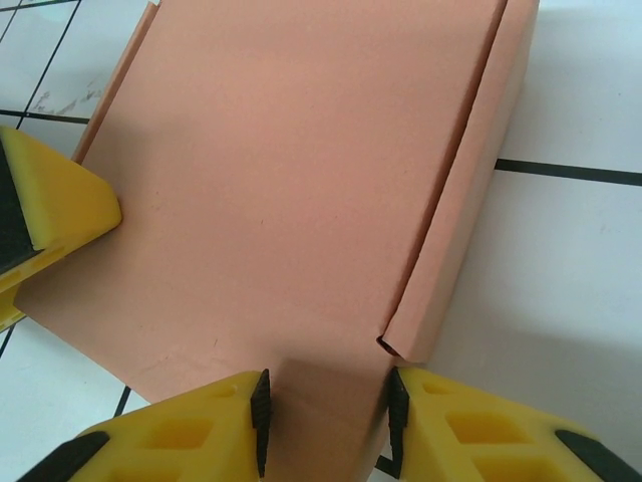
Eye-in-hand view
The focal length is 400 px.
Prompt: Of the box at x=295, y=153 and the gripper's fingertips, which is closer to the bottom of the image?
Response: the gripper's fingertips

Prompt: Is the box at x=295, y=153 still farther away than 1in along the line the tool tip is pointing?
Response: yes

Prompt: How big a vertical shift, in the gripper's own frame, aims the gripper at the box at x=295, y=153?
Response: up: 1.8in

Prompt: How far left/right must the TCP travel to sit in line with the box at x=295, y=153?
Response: left: 0.4in

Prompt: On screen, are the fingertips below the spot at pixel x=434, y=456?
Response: no

